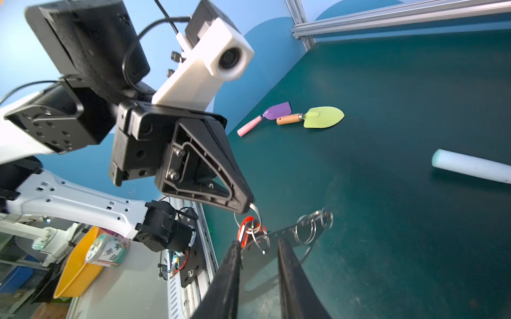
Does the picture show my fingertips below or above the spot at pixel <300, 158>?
below
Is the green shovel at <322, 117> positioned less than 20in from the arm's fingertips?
yes
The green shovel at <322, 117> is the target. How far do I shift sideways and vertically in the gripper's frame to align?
6.8in to the right; 2.3in down
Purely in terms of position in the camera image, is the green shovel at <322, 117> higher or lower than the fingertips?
higher
